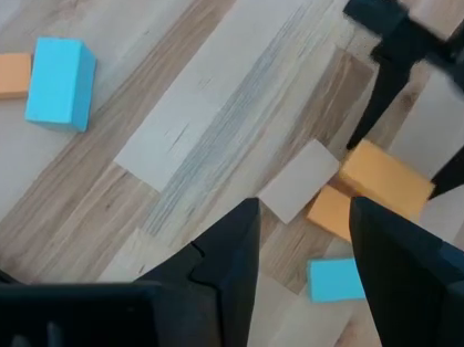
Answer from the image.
If the picture stays fixed, which way must the frame move to put the orange-tan block seen at (x=382, y=179) in the centre, right or left?
Answer: Right.
With x increasing toward the image's left edge, which of the orange-tan block seen at (x=382, y=179) or the light blue block seen at (x=60, y=96) has the larger x?
Answer: The light blue block.
